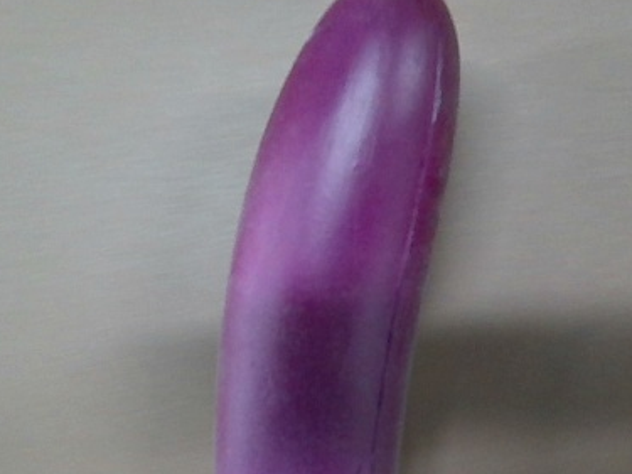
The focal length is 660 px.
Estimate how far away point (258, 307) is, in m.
0.114
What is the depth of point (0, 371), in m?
0.171
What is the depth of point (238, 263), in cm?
11.9
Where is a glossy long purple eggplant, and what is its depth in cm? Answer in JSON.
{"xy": [341, 210], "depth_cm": 10.8}
